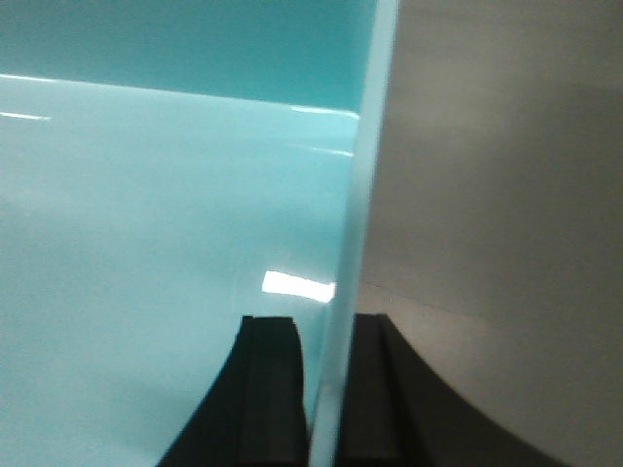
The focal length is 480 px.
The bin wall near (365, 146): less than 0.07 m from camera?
No

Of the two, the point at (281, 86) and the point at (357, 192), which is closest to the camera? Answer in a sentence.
Between the point at (281, 86) and the point at (357, 192), the one that comes first in depth is the point at (357, 192).

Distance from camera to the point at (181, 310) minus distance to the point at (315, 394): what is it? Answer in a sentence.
The additional distance from the camera to the point at (181, 310), beyond the point at (315, 394), is 0.106 m.

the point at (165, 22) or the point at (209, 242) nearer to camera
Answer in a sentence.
Between the point at (165, 22) and the point at (209, 242), the lens is nearest to the point at (165, 22).

